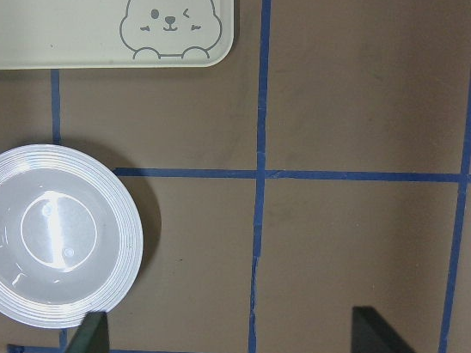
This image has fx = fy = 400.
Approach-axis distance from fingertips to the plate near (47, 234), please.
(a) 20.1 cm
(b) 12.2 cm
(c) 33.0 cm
c
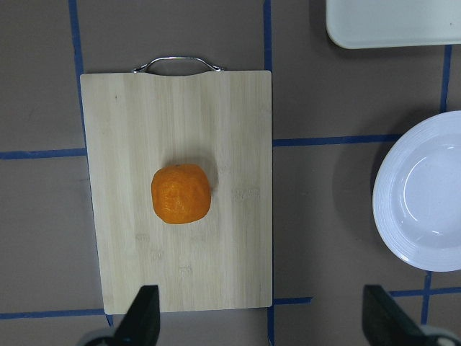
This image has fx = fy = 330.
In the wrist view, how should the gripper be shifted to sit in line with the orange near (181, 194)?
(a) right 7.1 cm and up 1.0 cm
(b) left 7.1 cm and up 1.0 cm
b
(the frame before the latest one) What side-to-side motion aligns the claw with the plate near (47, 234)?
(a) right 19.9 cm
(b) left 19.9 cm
b
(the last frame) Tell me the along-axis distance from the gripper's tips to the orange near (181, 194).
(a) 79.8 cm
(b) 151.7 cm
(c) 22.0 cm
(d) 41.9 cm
c
